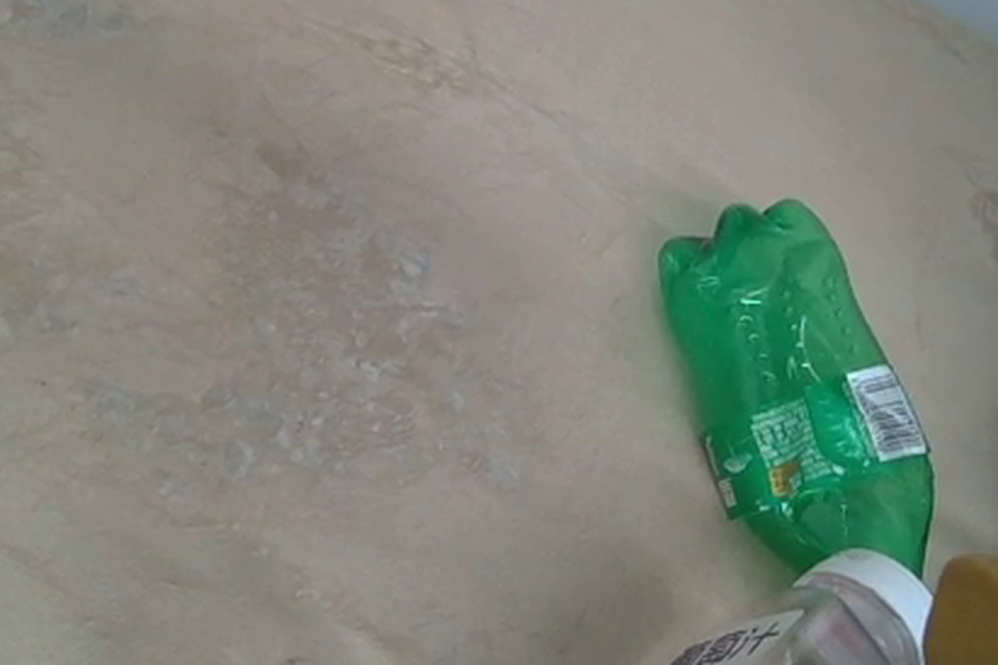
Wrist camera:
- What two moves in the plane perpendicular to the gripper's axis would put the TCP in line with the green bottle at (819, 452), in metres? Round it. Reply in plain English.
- It's 0.12 m right and 0.12 m down in the gripper's frame.
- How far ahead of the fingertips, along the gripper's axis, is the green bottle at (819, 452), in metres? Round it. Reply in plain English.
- That'd be 0.18 m.
